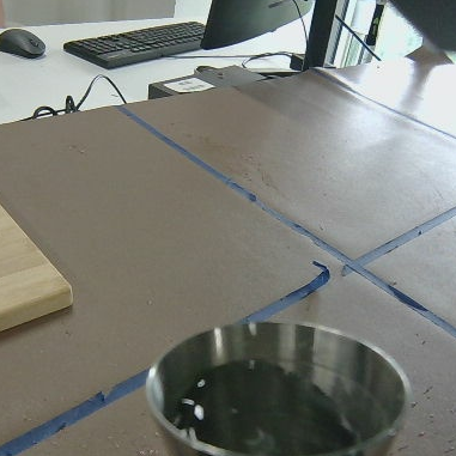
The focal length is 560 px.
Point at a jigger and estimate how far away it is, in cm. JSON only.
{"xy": [279, 415], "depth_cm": 14.9}
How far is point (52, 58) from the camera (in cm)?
115.1
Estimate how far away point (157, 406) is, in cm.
12.1
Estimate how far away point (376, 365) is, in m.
0.141
